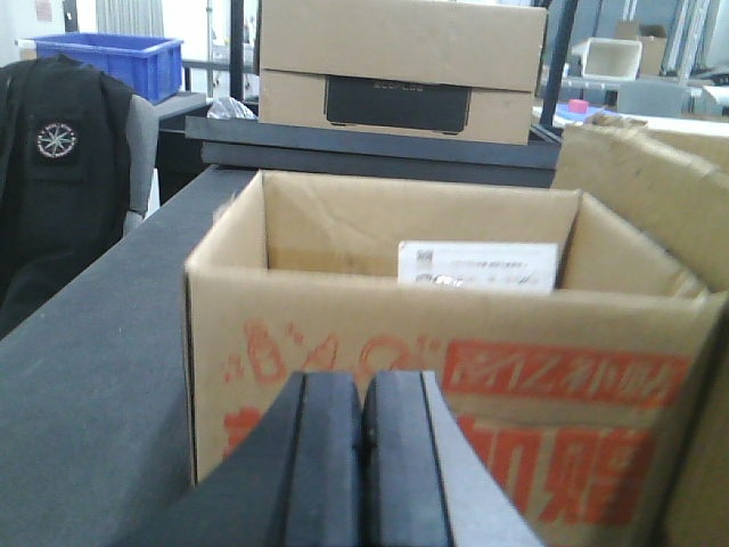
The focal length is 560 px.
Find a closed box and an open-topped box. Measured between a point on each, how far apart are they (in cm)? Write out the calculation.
Closed box: pixel (399, 68), depth ~ 91.5 cm
Open-topped box: pixel (456, 377), depth ~ 21.4 cm
Difference across the image ~ 34.4 cm
Depth difference = 91.5 - 21.4 = 70.1 cm
Straight-line distance = sqrt(difference across the image**2 + depth difference**2) = sqrt(34.4**2 + 70.1**2) = 78.1 cm
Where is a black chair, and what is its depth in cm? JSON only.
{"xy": [68, 171], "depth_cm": 107.1}
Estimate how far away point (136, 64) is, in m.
1.493
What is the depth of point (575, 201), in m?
0.337
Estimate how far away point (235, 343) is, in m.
0.211
